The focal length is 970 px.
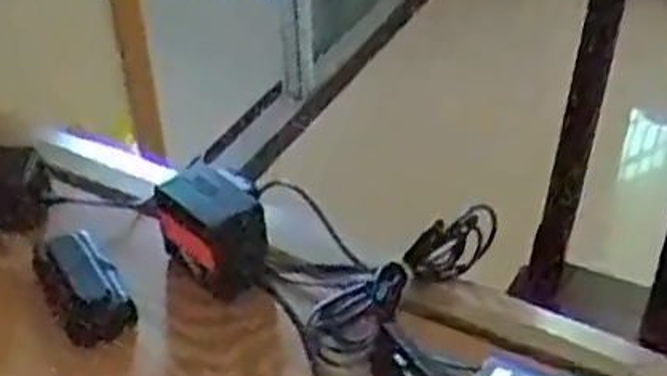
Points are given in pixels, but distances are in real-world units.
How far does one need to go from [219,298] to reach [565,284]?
29.04 inches

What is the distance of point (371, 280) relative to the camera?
67.9 cm

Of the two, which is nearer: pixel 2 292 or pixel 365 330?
pixel 365 330

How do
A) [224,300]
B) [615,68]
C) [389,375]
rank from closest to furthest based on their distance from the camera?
[389,375], [224,300], [615,68]

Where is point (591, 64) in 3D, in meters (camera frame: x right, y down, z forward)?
(0.275, -0.131, 1.066)

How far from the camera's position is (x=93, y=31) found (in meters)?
1.583

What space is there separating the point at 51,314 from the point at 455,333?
295 millimetres

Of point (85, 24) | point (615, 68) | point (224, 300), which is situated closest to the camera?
point (224, 300)

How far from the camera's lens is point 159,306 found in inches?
27.61

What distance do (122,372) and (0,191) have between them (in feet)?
0.668

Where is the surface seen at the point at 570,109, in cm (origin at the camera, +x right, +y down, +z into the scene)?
(27.9, -9.2, 117.6)

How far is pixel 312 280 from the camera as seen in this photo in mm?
697

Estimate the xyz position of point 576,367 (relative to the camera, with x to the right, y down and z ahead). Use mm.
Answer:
(164, 121, 665)

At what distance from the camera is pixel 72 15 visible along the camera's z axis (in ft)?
5.072

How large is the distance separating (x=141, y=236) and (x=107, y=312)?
7.8cm

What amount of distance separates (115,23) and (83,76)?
12.4cm

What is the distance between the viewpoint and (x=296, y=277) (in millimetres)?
700

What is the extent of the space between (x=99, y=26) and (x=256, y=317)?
3.374ft

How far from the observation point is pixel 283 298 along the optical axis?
2.266 feet

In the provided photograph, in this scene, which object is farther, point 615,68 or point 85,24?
point 85,24

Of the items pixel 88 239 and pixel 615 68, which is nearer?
pixel 88 239

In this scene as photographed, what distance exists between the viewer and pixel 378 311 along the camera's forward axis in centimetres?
65.2

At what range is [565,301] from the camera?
1.334 meters
